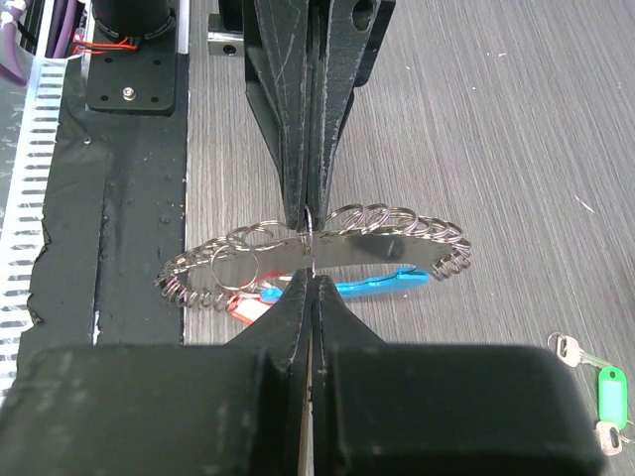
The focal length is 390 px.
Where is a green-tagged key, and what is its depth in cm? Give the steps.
Position in the image: (611, 381)
Endpoints: (613, 367), (613, 422)
Apparent size = 422 - 367 = 55 px
Physical size ≈ 4.2 cm
Distance from the camera = focal length * physical size / apparent size = 390 * 4.2 / 55 = 29.8 cm
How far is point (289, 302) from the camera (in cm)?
11.0
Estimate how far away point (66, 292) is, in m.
0.27
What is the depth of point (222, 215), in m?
0.31
